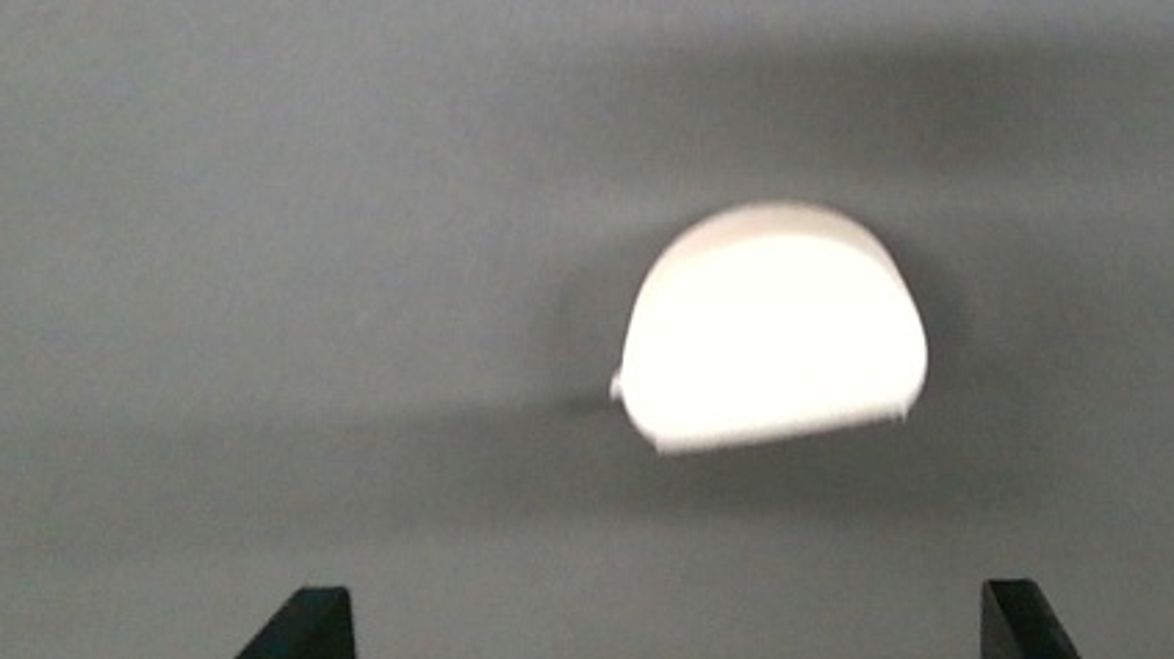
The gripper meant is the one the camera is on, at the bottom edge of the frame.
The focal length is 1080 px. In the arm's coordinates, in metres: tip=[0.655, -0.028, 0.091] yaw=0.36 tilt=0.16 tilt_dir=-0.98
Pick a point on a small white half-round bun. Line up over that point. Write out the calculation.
Small white half-round bun: at (776, 325)
Where the gripper would land: (681, 408)
Gap right in the picture ≈ 0.022 m
Gap up in the picture ≈ 0.027 m
Picture right, in the arm's axes = (cos(yaw), sin(yaw)) = (cos(0.36), sin(0.36)) = (0.936, 0.352)
Picture up, in the arm's axes = (-sin(yaw), cos(yaw)) = (-0.352, 0.936)
Move = gap right * picture right + gap up * picture up = 0.022 * (0.936, 0.352) + 0.027 * (-0.352, 0.936) = (0.011, 0.033) m
Goal = tip + move = (0.655, -0.028) + (0.011, 0.033) = (0.666, 0.005) m
Length of the move = sqrt(0.011^2 + 0.033^2) = 0.035 m
Lined up to begin with (within 0.02 m)? 0.035 >= 0.02, so no
